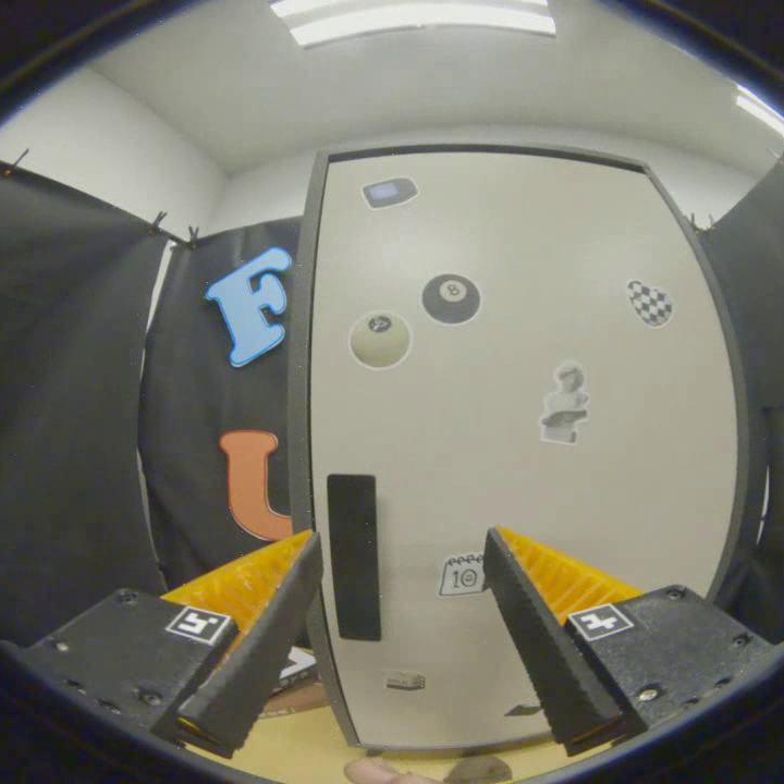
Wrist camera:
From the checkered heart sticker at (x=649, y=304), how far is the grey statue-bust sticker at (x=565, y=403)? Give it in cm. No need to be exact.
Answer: 13 cm
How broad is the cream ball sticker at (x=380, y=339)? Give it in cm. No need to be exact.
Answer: 4 cm
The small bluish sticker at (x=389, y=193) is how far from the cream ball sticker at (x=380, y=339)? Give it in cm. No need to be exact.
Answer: 16 cm
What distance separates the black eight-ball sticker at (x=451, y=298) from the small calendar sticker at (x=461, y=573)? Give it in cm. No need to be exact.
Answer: 22 cm
